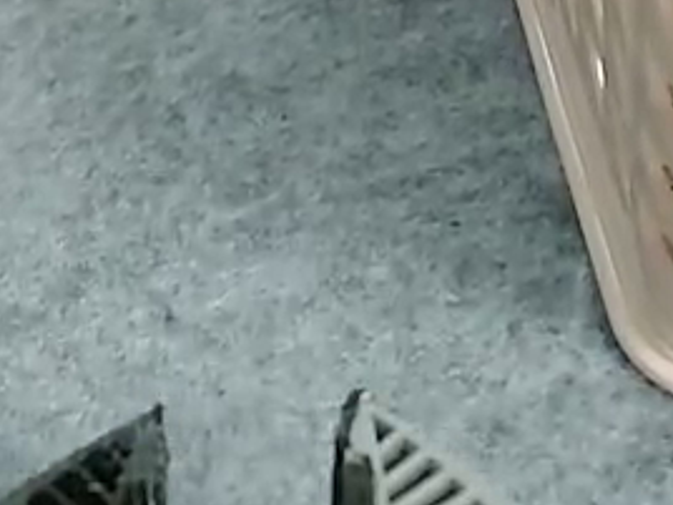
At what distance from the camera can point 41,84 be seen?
0.240 meters

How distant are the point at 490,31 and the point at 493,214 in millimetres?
43

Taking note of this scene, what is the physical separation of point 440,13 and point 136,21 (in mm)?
66

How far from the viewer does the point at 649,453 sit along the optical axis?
0.584ft

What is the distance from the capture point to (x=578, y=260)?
0.199 meters

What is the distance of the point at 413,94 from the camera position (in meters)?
0.222

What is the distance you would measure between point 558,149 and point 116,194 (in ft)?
0.276

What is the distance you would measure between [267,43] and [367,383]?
8.1 cm

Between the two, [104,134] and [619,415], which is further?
[104,134]

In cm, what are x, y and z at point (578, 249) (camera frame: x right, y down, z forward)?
(4.1, 0.0, 20.0)

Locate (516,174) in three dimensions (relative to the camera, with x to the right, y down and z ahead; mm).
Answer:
(32, -14, 209)

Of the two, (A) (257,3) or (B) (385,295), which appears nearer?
(B) (385,295)

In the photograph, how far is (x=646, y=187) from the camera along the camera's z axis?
16.0 centimetres

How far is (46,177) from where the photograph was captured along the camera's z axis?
22.6cm

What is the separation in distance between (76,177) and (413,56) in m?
0.071

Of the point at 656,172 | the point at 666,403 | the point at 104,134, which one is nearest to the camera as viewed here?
the point at 656,172

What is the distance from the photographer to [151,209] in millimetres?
218

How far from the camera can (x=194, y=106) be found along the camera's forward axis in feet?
0.755

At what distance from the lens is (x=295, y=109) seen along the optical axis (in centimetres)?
22.5

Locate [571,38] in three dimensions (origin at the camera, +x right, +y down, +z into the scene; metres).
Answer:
(0.040, -0.037, 0.203)

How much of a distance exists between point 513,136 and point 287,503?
80 millimetres

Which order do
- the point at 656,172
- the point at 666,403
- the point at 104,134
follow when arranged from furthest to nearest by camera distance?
the point at 104,134, the point at 666,403, the point at 656,172

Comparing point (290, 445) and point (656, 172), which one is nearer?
point (656, 172)
